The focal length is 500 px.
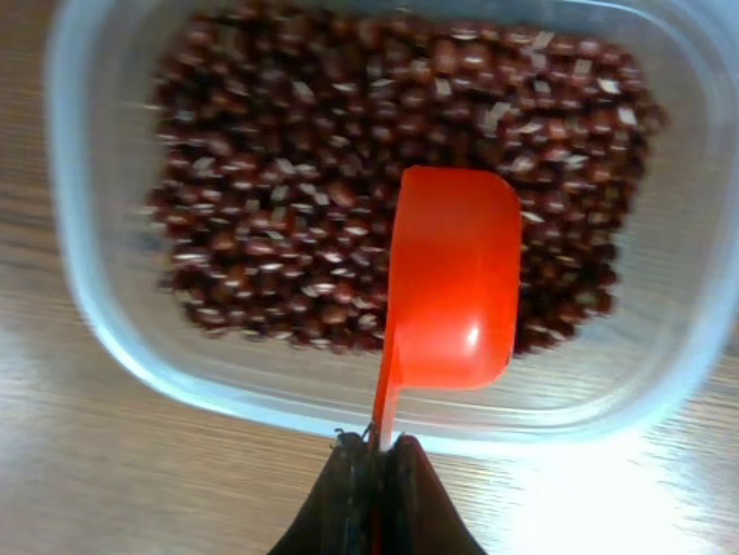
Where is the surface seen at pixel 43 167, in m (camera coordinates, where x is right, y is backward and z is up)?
(-0.132, -0.205, 0.045)

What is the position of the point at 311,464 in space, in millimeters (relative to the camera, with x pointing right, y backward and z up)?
(-26, -226, -84)

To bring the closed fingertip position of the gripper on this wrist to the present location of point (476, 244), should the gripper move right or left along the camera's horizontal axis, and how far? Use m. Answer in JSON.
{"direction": "right", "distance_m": 0.020}

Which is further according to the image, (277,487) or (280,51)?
(277,487)

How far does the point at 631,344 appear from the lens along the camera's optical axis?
7.32 inches

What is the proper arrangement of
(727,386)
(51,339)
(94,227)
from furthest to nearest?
(51,339) → (727,386) → (94,227)

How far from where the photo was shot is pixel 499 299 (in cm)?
10.8

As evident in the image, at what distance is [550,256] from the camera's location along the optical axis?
0.150m

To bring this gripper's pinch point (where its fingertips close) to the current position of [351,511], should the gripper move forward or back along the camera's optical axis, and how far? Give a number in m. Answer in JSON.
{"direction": "back", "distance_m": 0.030}

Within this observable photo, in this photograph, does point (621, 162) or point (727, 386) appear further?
point (727, 386)

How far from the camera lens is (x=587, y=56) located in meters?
0.121

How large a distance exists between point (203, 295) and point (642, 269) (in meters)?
0.151

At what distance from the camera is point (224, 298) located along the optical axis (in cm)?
14.8

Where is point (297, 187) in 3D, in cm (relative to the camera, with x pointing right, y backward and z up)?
(-1.9, -13.8, 2.5)

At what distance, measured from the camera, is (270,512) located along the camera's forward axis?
238 millimetres

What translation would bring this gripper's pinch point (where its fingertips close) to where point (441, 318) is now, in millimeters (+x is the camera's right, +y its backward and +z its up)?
(12, -10, 26)

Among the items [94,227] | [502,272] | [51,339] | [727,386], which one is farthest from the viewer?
[51,339]

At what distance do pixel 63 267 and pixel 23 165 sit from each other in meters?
0.044

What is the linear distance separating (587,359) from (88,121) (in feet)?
0.593

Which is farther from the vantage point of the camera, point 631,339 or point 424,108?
point 631,339

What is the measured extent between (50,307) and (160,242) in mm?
116

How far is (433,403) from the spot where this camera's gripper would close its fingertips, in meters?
0.115

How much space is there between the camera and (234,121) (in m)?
0.134

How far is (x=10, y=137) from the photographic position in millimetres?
204

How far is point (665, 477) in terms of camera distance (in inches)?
7.84

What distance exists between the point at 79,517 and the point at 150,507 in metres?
0.042

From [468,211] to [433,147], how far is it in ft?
0.105
